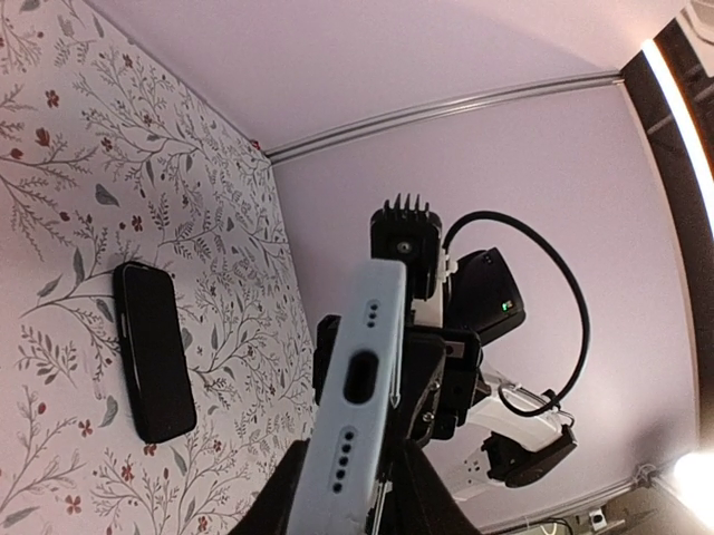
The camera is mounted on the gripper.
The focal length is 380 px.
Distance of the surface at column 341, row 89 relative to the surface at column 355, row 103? Approximately 7.2 centimetres.
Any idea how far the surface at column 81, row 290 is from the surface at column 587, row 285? Approximately 90.5 centimetres.
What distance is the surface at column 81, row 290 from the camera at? Approximately 23.1 centimetres.
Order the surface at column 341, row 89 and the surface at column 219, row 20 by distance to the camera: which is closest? The surface at column 219, row 20.
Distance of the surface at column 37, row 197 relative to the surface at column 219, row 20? Approximately 32.7 centimetres.
